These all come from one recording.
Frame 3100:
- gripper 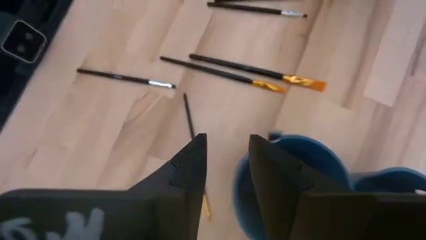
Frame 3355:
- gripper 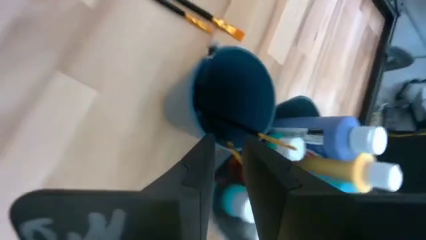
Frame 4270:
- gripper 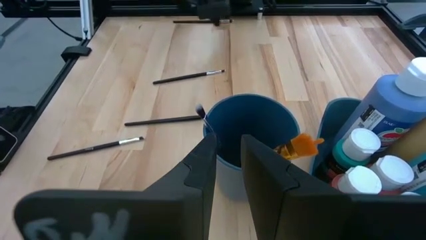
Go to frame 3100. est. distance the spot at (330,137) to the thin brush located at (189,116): 185 millimeters
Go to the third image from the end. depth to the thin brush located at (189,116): 283 millimeters
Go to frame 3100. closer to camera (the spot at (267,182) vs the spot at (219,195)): the spot at (267,182)
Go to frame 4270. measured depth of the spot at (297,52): 464 millimeters
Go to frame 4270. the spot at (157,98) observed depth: 386 millimeters
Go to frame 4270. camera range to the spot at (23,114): 353 millimeters
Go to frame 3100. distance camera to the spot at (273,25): 299 millimeters
